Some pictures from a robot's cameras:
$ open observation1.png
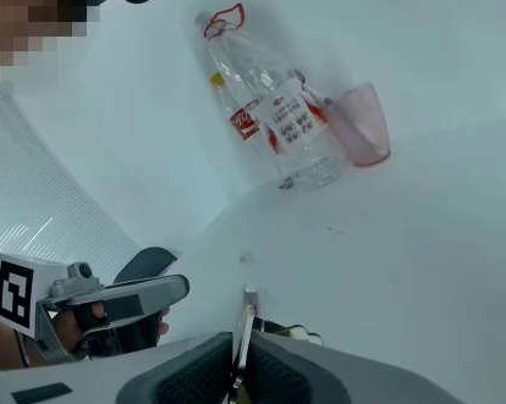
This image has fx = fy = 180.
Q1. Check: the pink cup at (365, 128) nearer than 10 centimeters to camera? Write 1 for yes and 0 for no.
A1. 0

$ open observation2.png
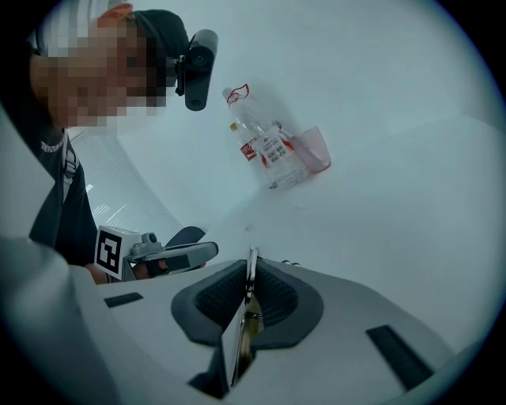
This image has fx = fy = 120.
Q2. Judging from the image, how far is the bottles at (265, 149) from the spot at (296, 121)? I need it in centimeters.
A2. 11

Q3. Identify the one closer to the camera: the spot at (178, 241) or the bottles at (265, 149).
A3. bottles at (265, 149)

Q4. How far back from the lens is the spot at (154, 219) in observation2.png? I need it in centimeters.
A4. 93

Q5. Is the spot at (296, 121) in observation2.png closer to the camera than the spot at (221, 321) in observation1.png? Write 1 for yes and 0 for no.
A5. 0

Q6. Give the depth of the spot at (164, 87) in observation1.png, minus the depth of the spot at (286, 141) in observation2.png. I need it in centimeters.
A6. 13

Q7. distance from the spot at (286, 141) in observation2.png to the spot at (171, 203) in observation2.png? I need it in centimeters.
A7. 116

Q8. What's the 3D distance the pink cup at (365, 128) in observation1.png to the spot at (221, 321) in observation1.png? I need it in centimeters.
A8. 29

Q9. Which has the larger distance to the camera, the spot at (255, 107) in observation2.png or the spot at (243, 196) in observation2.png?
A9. spot at (243, 196) in observation2.png

